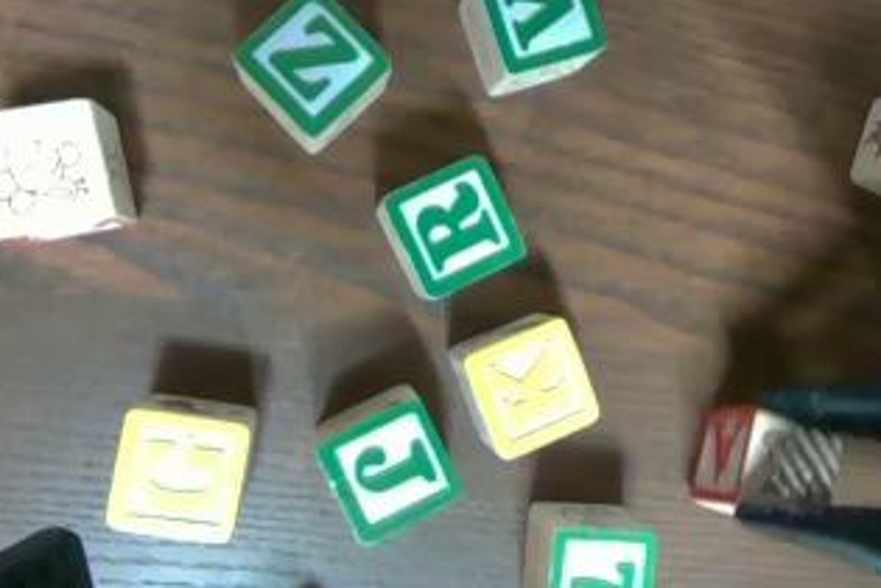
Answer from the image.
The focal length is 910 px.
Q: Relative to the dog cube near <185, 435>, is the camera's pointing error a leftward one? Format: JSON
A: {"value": "no"}
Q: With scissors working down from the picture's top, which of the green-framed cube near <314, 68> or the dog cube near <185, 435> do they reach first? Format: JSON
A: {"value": "the green-framed cube"}
